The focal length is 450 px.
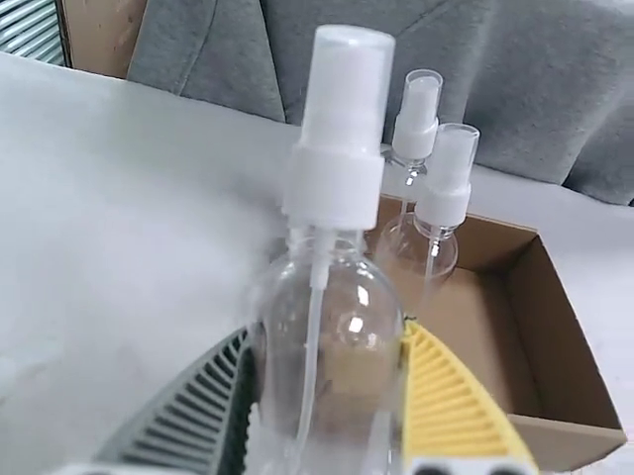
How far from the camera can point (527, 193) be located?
1.421ft

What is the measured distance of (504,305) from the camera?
1.082ft

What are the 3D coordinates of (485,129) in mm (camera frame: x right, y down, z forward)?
(154, -100, 410)

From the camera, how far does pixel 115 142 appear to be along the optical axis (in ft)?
1.242

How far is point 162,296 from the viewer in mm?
282

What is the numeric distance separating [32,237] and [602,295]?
1.373ft

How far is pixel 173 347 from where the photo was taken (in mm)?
259

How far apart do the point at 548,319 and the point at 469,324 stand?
5.1 cm

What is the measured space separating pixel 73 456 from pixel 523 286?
0.288 m

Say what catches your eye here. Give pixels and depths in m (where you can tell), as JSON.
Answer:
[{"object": "cardboard box", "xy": [560, 337], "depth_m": 0.272}, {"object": "white table", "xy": [120, 198], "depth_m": 0.334}, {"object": "clear bottle", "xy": [332, 298]}]

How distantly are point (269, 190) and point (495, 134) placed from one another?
21.3 cm

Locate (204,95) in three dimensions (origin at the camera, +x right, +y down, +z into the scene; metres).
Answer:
(-0.104, -0.132, 0.412)

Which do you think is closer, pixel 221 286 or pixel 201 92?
pixel 221 286

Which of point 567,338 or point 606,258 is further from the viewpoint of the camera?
point 606,258

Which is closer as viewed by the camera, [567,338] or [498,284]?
[567,338]

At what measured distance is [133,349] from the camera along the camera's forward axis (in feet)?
0.826

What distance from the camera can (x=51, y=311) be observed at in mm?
256

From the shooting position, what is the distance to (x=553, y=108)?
37.2 centimetres
